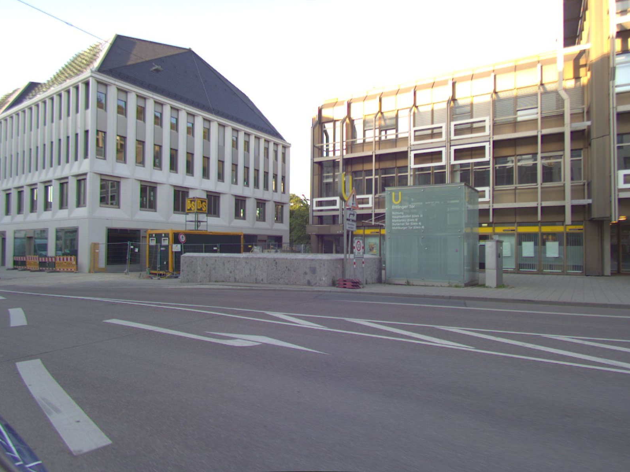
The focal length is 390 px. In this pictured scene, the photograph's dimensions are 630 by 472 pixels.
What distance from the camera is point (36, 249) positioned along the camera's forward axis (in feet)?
117

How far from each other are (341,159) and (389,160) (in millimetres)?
3421

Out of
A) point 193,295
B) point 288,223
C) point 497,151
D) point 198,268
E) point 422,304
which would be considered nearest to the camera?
point 422,304

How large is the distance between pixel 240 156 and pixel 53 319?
31093mm

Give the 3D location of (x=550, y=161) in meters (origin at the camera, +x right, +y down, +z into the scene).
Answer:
(13.79, -4.24, 23.03)

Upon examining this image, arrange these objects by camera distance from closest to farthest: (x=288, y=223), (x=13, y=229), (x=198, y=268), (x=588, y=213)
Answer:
(x=198, y=268)
(x=588, y=213)
(x=13, y=229)
(x=288, y=223)

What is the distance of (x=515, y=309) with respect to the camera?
9.91 m

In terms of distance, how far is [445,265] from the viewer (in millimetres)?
15977

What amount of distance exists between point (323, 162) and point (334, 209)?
4171 millimetres

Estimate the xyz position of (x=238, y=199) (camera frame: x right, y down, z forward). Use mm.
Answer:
(-7293, -3439, 37565)

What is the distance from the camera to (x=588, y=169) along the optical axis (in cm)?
2197

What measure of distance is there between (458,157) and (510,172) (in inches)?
250

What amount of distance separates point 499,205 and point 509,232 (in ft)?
6.60

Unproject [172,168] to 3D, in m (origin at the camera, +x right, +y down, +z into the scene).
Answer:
(-12.89, -5.93, 35.44)

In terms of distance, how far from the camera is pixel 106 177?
27025 millimetres

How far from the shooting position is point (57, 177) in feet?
93.6

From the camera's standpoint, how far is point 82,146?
88.1 feet

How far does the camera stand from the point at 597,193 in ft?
65.9

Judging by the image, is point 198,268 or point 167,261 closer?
point 198,268

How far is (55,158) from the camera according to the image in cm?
2897

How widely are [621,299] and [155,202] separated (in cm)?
2872

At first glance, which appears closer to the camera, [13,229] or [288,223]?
[13,229]

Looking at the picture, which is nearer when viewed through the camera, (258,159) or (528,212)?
(528,212)
